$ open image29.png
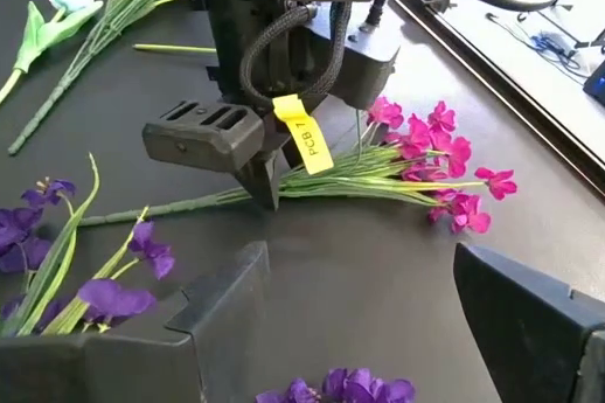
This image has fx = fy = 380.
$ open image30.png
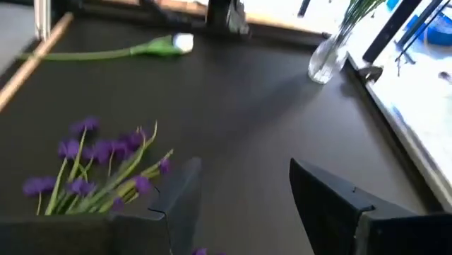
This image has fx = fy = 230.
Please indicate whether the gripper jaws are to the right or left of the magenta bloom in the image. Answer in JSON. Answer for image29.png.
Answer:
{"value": "left"}
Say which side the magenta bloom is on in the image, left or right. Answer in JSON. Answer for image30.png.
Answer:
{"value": "left"}
